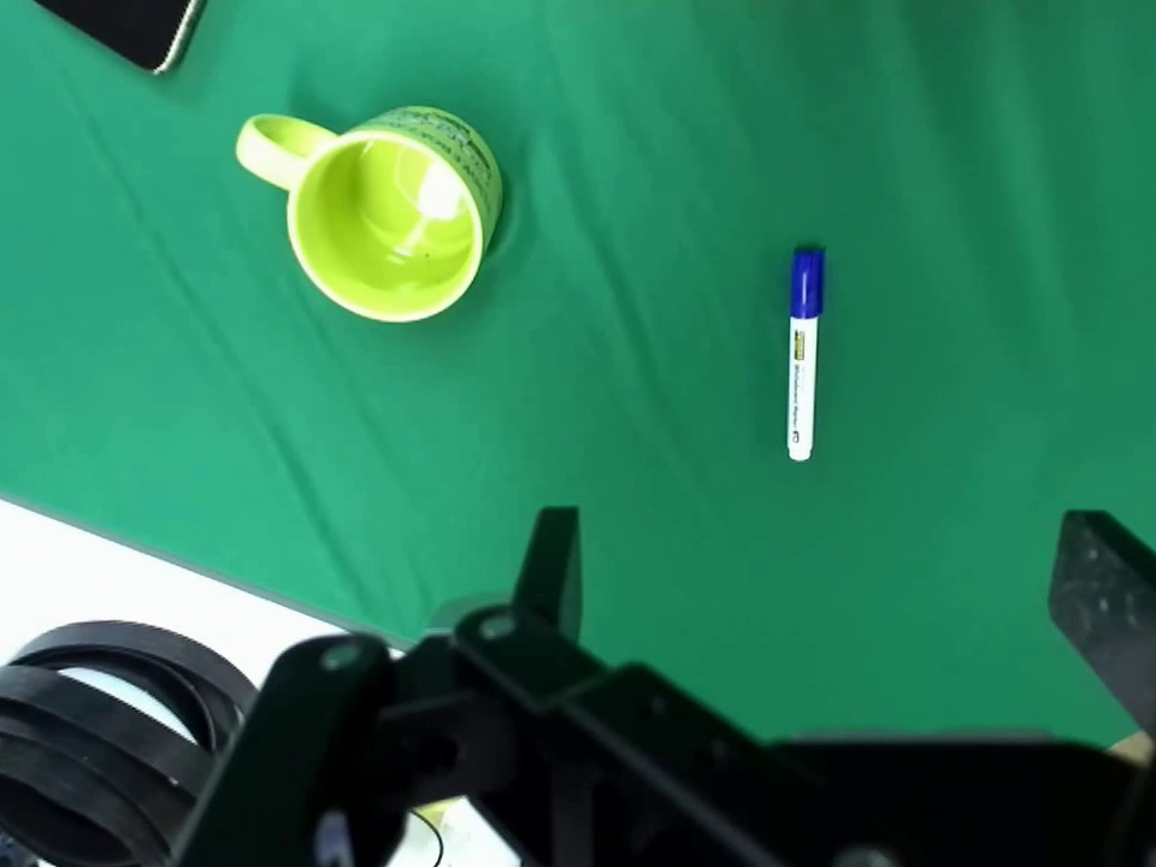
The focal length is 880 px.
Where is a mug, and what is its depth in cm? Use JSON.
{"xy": [393, 184], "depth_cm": 47.5}
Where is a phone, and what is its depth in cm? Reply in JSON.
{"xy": [136, 37], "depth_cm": 43.9}
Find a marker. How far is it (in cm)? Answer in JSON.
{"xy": [811, 257], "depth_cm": 49.8}
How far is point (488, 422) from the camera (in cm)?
55.1
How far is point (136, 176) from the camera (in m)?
0.473
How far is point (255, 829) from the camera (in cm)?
8.1
